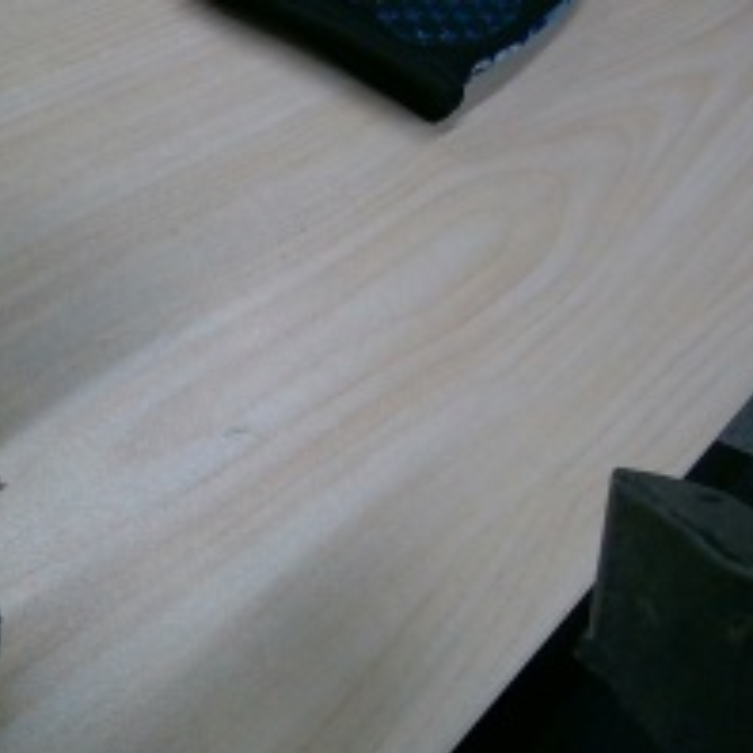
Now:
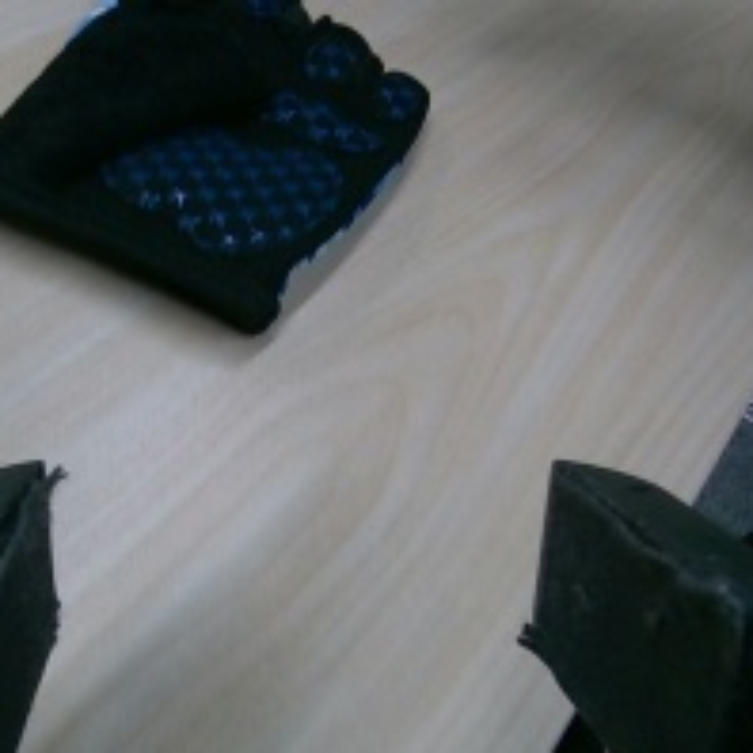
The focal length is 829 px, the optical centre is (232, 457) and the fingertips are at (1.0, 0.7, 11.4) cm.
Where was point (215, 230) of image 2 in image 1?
[410, 25]
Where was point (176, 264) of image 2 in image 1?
[376, 47]
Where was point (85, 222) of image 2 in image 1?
[297, 7]
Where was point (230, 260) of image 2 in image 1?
[422, 49]
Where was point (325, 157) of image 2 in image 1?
out of view
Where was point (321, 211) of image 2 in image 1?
[502, 20]
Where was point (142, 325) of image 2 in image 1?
[340, 101]
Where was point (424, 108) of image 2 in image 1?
out of view
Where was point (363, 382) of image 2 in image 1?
[531, 170]
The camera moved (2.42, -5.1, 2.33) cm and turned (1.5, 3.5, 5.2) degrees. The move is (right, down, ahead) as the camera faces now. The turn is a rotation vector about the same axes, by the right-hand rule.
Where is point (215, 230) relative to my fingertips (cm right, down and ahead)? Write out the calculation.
Match in image 1: (410, 25)
Lens distortion: small
Corrected for the turn = (410, 25) rotated by (-1.5, -3.5, -5.2) degrees = (318, 45)
Shift in y = 45 − 230 = -185 px
Pixels from centre = 45 − 457 = -412 px
Depth = (focal length × move down − pixels from centre × move ahead) ÷ shift = (829 × (-5.1) − (-412) × 2.33) ÷ (-185) = (-4227.9 − (-959.96)) ÷ (-185) = -3267.94 ÷ (-185) = 17.7 cm
Right of the camera = (x − centre x) × depth ÷ focal length = (215 − 232) × 17.7 ÷ 829 = -0.4 cm
Down from the camera = (y − centre y) × depth ÷ focal length = (230 − 457) × 17.7 ÷ 829 = -4.8 cm
From the fingertips = (right, down, depth) − fingertips = (-0.4, -4.8, 17.7) − (1.0, 0.7, 11.4) = (-1.4, -5.5, 6.3) cm
Between the fingers? no
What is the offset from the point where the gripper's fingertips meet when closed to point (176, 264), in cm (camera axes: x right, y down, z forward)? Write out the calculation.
Match in image 1: (376, 47)
Lens distortion: small
Corrected for the turn = (376, 47) rotated by (-1.5, -3.5, -5.2) degrees = (287, 68)
Shift in y = 68 − 264 = -196 px
Pixels from centre = 68 − 457 = -389 px
Depth = (focal length × move down − pixels from centre × move ahead) ÷ shift = (829 × (-5.1) − (-389) × 2.33) ÷ (-196) = (-4227.9 − (-906.37)) ÷ (-196) = -3321.53 ÷ (-196) = 16.9 cm
Right of the camera = (x − centre x) × depth ÷ focal length = (176 − 232) × 16.9 ÷ 829 = -1.1 cm
Down from the camera = (y − centre y) × depth ÷ focal length = (264 − 457) × 16.9 ÷ 829 = -3.9 cm
From the fingertips = (right, down, depth) − fingertips = (-1.1, -3.9, 16.9) − (1.0, 0.7, 11.4) = (-2.1, -4.6, 5.5) cm
Between the fingers? no
